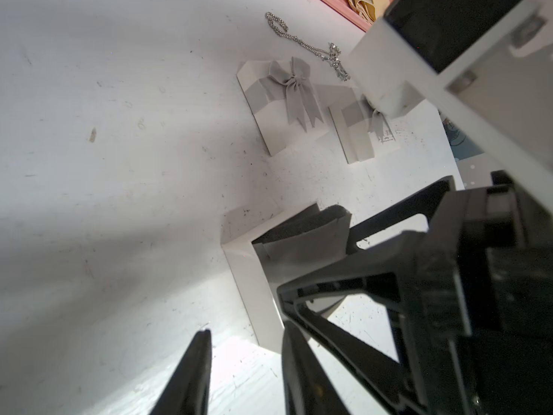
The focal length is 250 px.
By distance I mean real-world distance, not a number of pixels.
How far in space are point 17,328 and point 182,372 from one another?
0.292 feet

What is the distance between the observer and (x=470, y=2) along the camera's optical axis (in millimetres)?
79

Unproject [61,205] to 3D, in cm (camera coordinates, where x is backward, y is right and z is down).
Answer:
(-11.5, -10.9, -0.1)

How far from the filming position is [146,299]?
0.440ft

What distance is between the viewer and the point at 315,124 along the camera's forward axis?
239mm

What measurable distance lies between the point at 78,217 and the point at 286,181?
159mm

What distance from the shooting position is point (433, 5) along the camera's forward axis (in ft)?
0.275

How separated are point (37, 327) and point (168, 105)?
0.445ft

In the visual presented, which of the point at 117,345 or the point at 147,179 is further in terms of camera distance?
the point at 147,179

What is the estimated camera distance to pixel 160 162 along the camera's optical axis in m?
0.153

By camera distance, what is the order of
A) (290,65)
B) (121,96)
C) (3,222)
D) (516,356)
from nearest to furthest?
1. (516,356)
2. (3,222)
3. (121,96)
4. (290,65)

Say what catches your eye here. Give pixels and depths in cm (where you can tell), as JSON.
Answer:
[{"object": "table", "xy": [45, 132], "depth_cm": 11.5}, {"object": "bowed lid", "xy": [277, 124], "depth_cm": 20.7}, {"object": "necklace", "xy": [306, 47]}]

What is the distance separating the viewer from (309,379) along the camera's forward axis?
72mm

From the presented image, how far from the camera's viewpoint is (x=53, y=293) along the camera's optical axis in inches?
4.24

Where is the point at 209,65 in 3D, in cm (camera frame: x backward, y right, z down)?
(-19.6, -5.5, -10.9)

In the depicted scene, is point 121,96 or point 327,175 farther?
point 327,175

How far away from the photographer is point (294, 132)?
0.707 feet

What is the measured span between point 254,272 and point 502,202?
4.61 inches
